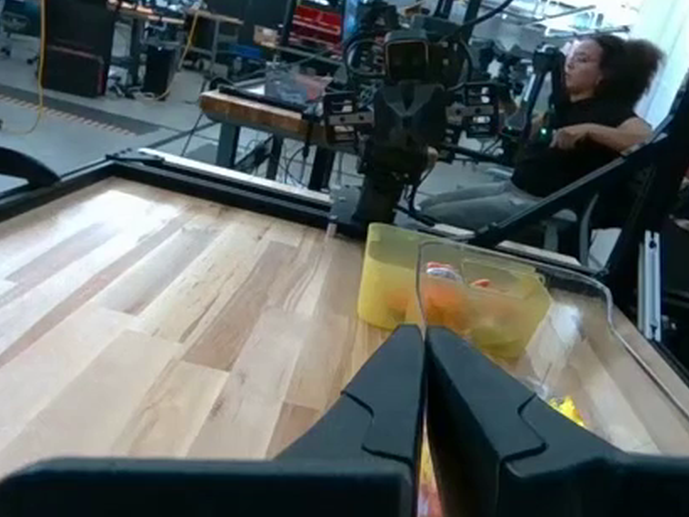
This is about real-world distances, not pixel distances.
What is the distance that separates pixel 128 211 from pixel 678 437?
0.626 metres

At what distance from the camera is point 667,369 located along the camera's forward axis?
592 mm

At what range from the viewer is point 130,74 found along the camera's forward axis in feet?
17.366

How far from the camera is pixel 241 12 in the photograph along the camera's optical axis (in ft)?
15.805

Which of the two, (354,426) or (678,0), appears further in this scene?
(678,0)

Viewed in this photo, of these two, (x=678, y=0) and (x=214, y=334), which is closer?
(x=214, y=334)

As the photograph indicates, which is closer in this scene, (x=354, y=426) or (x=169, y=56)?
(x=354, y=426)

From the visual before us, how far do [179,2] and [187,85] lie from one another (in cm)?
90.4

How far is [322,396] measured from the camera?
41.1 cm

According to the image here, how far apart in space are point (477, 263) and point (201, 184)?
1.320 ft

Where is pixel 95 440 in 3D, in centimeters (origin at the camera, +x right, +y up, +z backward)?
(-14.4, -10.6, -32.4)

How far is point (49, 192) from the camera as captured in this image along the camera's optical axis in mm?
633

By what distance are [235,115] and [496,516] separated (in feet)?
6.042

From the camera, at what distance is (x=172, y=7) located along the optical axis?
16.011 ft

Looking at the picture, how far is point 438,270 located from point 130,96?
18.225ft

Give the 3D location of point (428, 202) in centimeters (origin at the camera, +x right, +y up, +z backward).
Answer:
(37.2, 24.4, -238.0)

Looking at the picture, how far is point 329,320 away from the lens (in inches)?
20.65

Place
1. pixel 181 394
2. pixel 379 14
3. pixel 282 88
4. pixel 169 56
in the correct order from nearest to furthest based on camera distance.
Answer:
pixel 181 394, pixel 379 14, pixel 282 88, pixel 169 56

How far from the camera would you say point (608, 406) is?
1.601ft

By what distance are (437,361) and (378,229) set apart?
0.520 metres

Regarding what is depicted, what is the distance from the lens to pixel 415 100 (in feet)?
1.828

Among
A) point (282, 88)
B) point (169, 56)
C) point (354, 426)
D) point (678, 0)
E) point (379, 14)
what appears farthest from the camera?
point (169, 56)

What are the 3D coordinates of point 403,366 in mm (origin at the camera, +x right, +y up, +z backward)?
(9, -17, -84)
